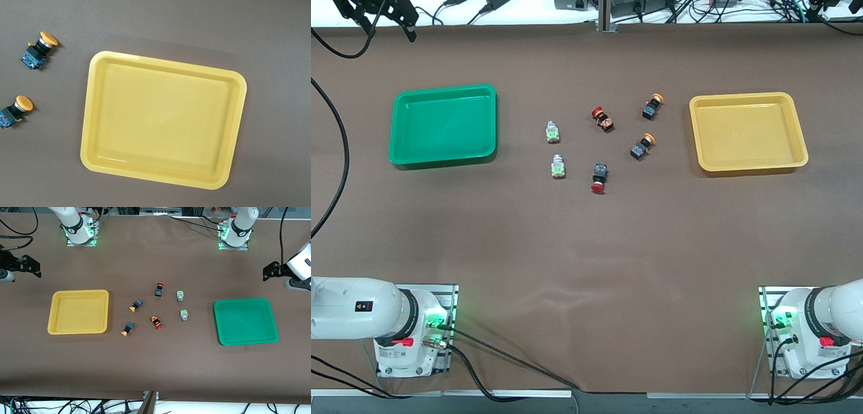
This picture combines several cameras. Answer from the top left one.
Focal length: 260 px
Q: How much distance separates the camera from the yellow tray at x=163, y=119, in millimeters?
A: ~594 millimeters.
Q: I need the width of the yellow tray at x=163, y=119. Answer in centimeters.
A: ~33.7 centimeters.
